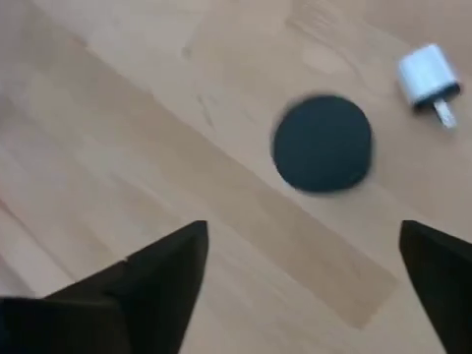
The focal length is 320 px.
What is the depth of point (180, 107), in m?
0.275
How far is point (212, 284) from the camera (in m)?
0.264
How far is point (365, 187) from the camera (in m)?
0.229
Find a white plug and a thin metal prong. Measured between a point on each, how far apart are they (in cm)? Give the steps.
White plug: at (430, 83), depth ≈ 19.1 cm
Thin metal prong: at (449, 122), depth ≈ 19.7 cm
Offset across the image ≈ 2.7 cm
Depth offset = 19.7 - 19.1 = 0.6 cm
Distance = √(offset across the image² + depth offset²) = √(2.7² + 0.6²) = 2.8 cm
